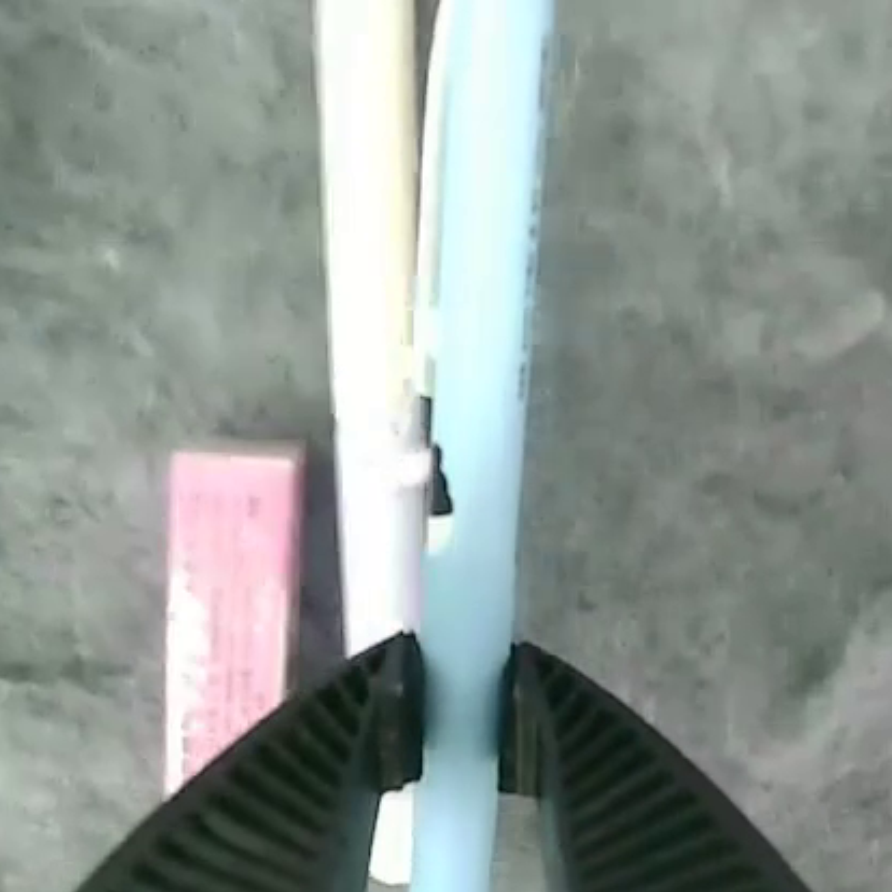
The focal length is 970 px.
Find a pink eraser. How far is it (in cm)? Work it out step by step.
Location: (235, 496)
Edge pixels: (166, 618), (295, 622)
Span in pixels = √((295 − 166)² + (622 − 618)²) = 129 px
Actual span ≈ 1.8 cm
Distance from the camera = focal length × actual span / span in pixels = 970 × 1.8 / 129 = 13.5 cm
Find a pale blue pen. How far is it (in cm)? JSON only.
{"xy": [498, 37], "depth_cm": 10.5}
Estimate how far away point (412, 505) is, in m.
0.14
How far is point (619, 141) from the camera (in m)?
0.13
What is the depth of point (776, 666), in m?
0.15
